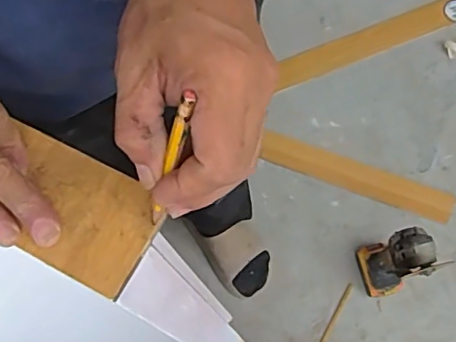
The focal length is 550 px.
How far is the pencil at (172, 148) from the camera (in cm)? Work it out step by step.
Edges: (190, 91), (154, 222)
Real span across the view ≈ 7.4 cm
Apparent span = sqrt((190 - 154)^2 + (222 - 91)^2) = 136 px
Distance = focal length * real span / apparent span = 550 * 7.4 / 136 = 29.9 cm
